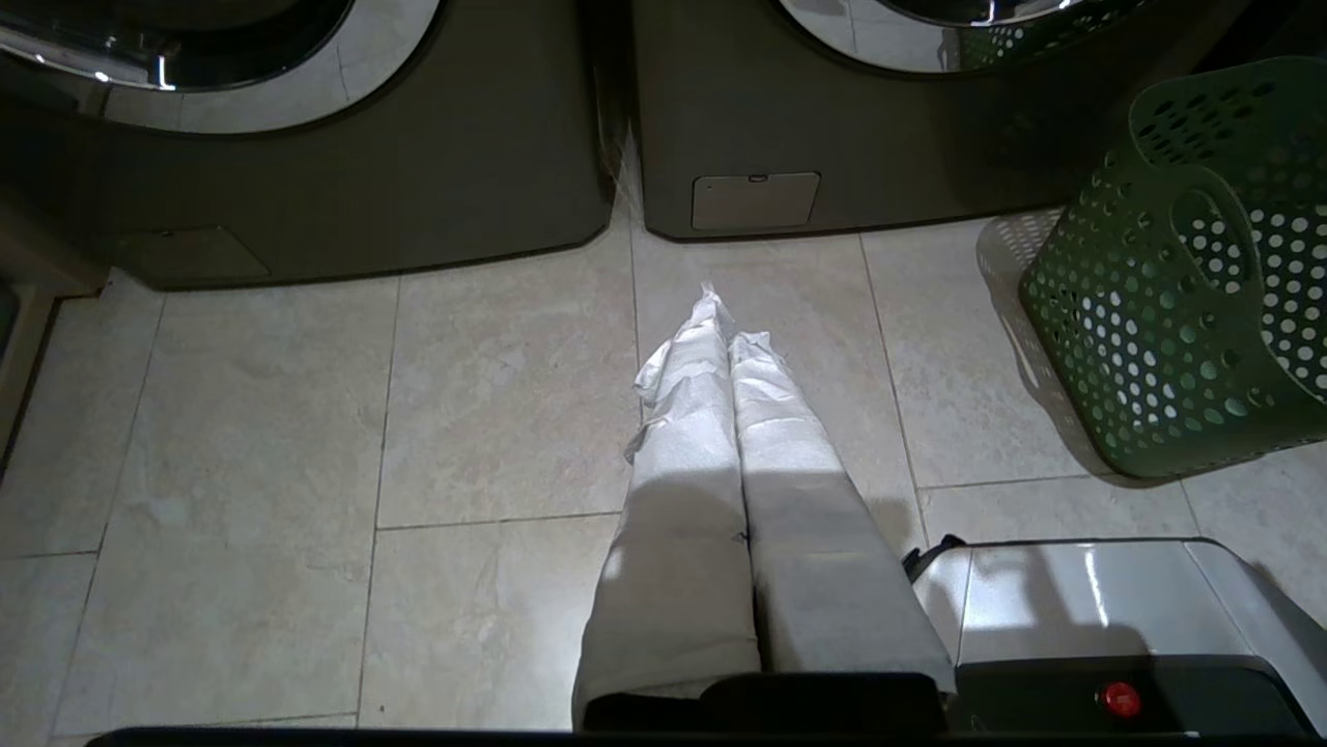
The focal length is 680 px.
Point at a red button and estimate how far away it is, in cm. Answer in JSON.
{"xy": [1122, 700], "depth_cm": 52.1}
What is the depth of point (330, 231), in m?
0.877
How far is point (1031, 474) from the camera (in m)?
0.860
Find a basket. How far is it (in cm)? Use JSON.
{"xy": [1172, 301], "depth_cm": 66.1}
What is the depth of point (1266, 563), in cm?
80.9
